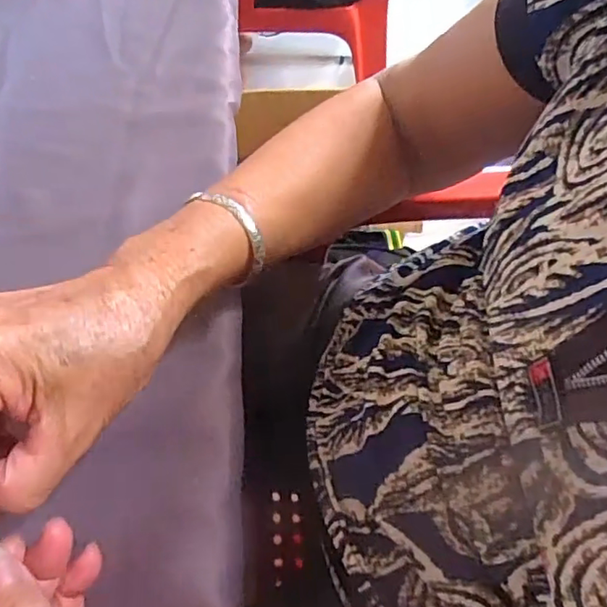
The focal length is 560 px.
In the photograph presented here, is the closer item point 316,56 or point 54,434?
point 54,434

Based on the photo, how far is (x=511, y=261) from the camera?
0.835ft

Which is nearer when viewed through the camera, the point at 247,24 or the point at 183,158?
the point at 183,158

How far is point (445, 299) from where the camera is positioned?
32.4 cm

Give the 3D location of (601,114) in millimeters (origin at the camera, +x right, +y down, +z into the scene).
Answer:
(118, -76, 226)

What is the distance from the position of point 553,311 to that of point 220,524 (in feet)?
0.585

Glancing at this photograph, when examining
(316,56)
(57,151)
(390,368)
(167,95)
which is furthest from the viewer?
(316,56)

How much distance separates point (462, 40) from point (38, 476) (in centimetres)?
29.7

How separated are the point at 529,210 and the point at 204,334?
183 millimetres

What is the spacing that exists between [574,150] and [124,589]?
0.272 meters

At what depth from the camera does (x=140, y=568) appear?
0.265 m

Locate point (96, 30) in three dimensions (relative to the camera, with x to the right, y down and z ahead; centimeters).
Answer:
(-19.4, -25.5, 48.5)

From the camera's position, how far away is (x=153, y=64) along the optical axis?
0.463m

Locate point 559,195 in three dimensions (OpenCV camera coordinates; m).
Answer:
(0.106, -0.046, 0.238)

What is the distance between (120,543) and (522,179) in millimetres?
251

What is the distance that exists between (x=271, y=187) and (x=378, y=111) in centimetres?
8.8

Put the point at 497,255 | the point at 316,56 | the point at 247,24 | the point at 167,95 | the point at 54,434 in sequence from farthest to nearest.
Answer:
the point at 316,56 → the point at 247,24 → the point at 167,95 → the point at 497,255 → the point at 54,434

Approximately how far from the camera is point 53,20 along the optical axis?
494mm

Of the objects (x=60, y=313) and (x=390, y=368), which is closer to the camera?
(x=60, y=313)

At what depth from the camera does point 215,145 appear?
0.410 m

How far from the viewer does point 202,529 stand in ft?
0.909

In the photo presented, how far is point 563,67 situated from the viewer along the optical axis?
24.8cm

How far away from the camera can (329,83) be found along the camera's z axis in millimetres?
1403
